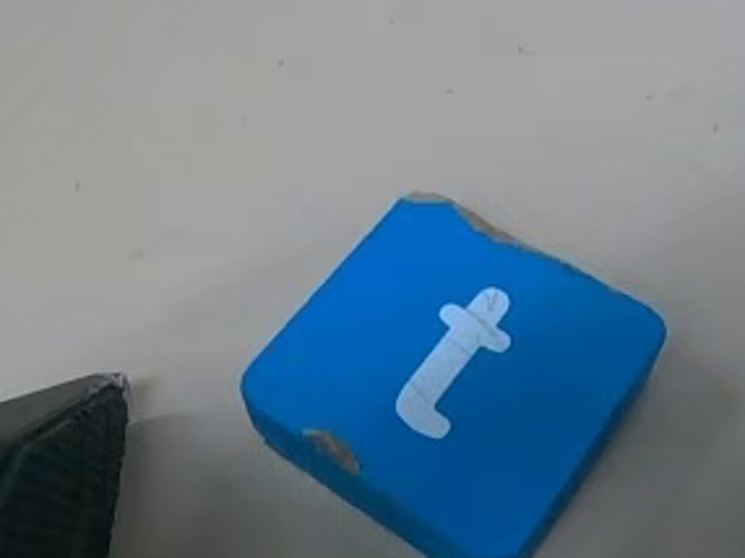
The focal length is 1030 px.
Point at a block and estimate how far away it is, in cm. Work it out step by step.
Position in the image: (449, 384)
Edge pixels: (321, 287), (590, 466)
Size in the image = √((590 − 321)² + (466 − 287)²) = 323 px
Real size ≈ 2.9 cm
Distance from the camera = focal length × real size ÷ size in the image = 1030 × 2.9 ÷ 323 = 9.2 cm
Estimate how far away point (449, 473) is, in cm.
8.7
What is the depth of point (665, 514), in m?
0.10
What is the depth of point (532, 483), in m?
0.09
